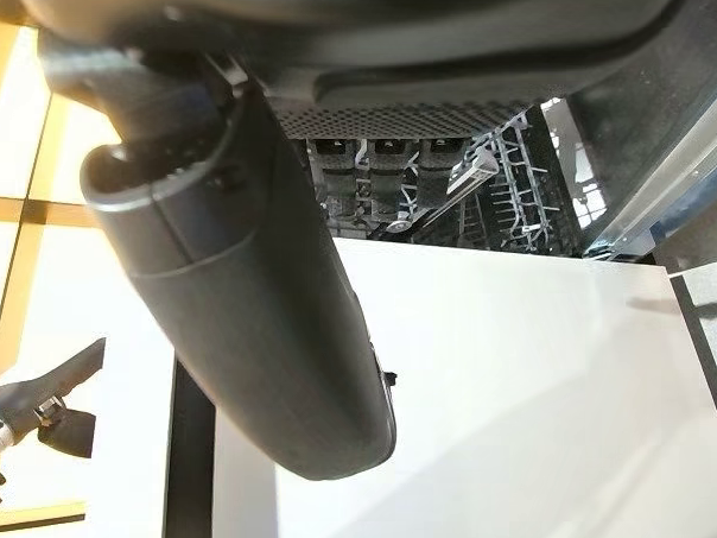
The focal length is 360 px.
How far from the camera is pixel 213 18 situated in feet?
0.14

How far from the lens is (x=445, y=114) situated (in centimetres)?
7.3

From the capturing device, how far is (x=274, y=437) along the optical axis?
73mm

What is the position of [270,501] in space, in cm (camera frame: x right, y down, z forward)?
(-6.6, 17.2, 25.9)

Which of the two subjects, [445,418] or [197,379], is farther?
[445,418]

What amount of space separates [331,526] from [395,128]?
11.99 inches

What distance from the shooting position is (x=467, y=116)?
7.4 centimetres

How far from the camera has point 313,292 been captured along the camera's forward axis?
0.06 metres

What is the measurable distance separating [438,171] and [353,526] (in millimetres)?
284

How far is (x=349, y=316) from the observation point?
2.82 inches

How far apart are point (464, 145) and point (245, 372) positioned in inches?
4.10

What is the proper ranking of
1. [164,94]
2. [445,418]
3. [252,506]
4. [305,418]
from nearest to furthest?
[164,94] → [305,418] → [252,506] → [445,418]

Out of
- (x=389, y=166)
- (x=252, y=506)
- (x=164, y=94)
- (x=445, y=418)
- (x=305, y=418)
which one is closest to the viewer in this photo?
(x=164, y=94)

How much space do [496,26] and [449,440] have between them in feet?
1.27

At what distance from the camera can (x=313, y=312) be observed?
0.207ft

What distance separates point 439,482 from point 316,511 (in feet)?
0.43

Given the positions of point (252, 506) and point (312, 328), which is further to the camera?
point (252, 506)

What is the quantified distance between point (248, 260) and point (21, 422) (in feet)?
1.32

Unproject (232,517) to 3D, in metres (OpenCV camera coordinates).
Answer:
(-0.087, 0.172, 0.241)

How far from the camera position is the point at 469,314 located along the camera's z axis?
44.2 centimetres

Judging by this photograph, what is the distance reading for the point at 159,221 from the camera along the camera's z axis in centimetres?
4.8

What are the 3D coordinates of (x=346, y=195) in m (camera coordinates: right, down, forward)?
(-0.006, -0.033, 0.165)
